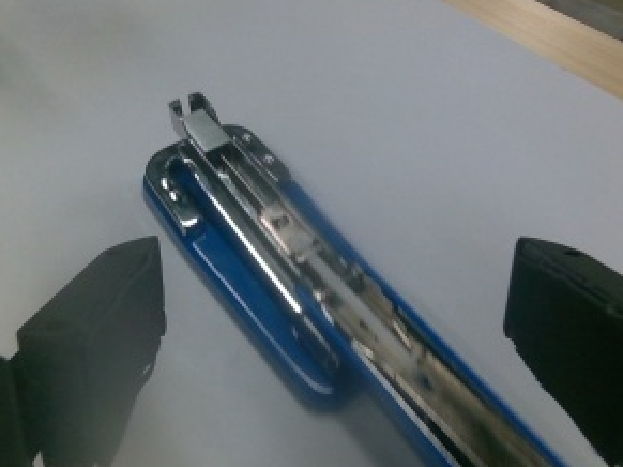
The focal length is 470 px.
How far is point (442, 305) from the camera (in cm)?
17.9
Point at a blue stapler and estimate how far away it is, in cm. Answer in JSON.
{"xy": [345, 339], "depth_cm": 13.7}
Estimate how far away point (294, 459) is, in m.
0.145
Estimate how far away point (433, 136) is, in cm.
24.0
